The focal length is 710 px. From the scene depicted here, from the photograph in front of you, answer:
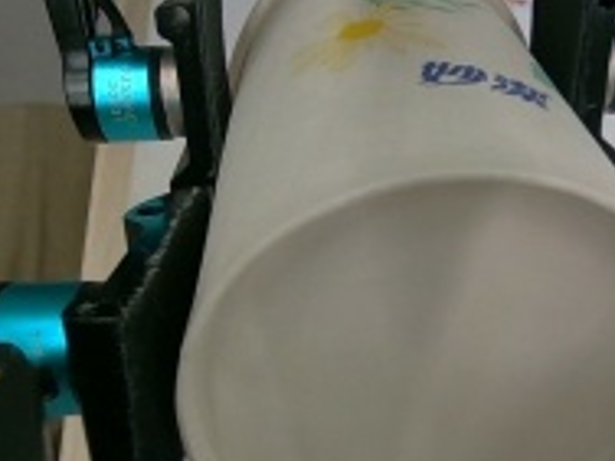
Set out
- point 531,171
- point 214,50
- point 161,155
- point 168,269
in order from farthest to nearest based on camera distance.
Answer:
point 161,155 > point 214,50 > point 168,269 > point 531,171

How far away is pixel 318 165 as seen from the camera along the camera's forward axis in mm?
67

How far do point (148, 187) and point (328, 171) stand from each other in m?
0.19

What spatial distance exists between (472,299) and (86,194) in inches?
12.74

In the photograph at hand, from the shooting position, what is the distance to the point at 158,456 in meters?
0.08

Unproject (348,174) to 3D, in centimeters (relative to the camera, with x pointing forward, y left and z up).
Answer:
(6.3, -0.4, 0.5)

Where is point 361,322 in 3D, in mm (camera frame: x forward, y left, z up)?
(68, -5, -9)

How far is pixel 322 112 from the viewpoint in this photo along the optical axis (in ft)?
0.24

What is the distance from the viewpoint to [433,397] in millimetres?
73

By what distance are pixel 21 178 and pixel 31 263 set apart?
0.151 ft

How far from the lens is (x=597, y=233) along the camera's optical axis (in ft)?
0.21

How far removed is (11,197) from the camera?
35.8cm

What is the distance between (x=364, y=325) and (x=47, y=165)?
0.33 m

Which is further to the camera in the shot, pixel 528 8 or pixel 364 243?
pixel 528 8

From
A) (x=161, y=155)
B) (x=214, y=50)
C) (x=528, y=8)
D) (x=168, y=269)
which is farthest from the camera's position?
(x=528, y=8)

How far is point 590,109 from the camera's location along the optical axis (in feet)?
0.38

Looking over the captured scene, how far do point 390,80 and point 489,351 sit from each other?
0.03m

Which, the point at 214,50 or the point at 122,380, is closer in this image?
the point at 122,380

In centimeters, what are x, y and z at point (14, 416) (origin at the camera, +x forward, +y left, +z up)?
(6.5, 2.6, -1.7)

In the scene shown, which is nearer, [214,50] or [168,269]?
[168,269]

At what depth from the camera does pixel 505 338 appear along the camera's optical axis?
0.07m

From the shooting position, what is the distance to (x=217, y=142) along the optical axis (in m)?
0.12
